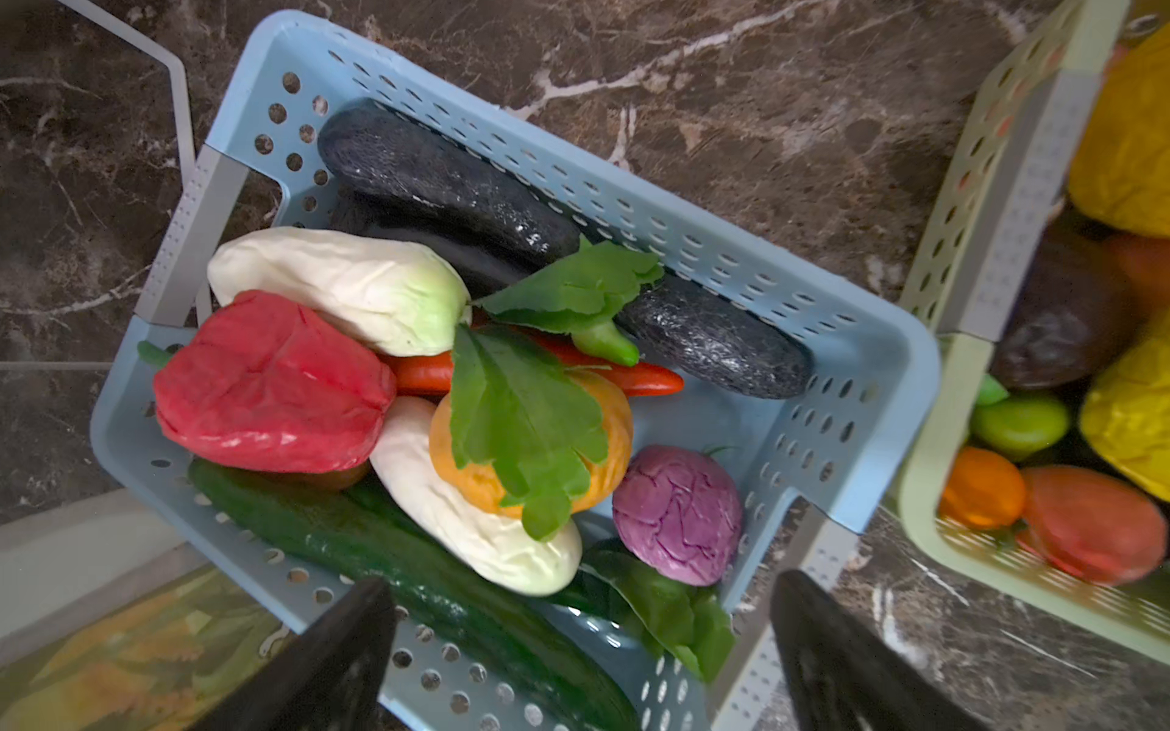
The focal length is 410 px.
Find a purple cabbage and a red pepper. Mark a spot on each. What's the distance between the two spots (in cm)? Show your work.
Purple cabbage: pixel (677, 512), depth ≈ 17.3 cm
Red pepper: pixel (272, 385), depth ≈ 15.2 cm
Gap in the image plane ≈ 16.4 cm
Depth gap = 17.3 - 15.2 = 2.1 cm
Total distance = sqrt(gap in the image plane^2 + depth gap^2) = sqrt(16.4^2 + 2.1^2) = 16.5 cm
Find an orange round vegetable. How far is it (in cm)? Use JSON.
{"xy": [615, 427], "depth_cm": 16.9}
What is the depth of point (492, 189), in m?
0.19
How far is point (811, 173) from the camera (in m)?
0.21
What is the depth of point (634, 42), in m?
0.23
